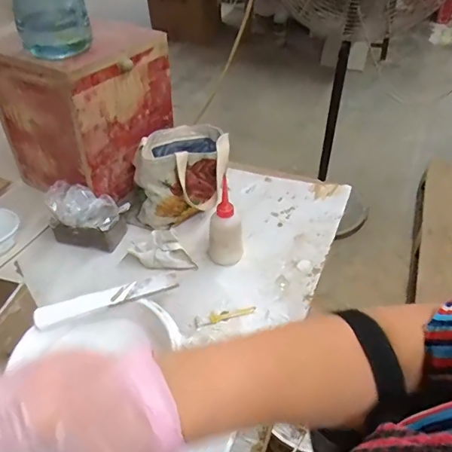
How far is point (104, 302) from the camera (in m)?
0.615
